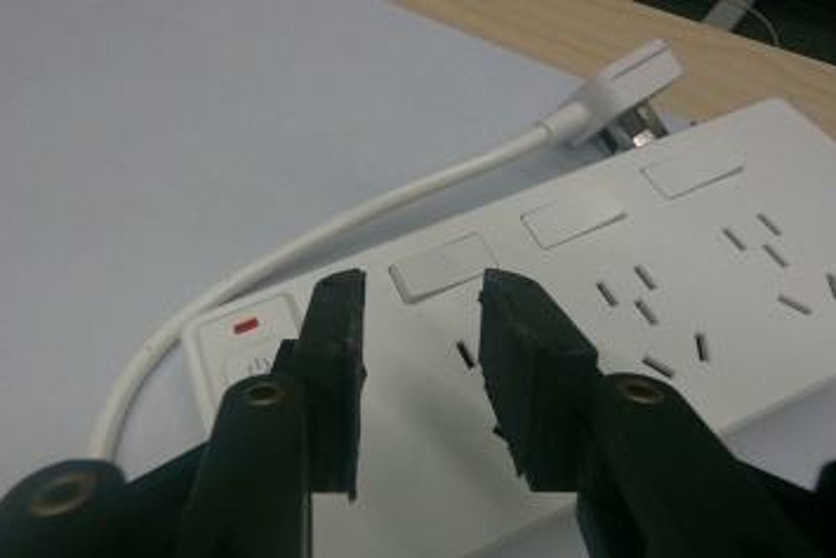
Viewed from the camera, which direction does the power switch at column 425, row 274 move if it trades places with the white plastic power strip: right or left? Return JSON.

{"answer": "right"}

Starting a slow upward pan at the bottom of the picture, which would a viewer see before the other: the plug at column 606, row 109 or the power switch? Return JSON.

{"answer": "the power switch"}

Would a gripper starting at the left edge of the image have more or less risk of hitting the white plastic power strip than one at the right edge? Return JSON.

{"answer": "less"}

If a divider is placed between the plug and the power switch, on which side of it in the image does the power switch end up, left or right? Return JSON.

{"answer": "left"}

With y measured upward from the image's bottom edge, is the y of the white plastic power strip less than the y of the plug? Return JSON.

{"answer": "yes"}

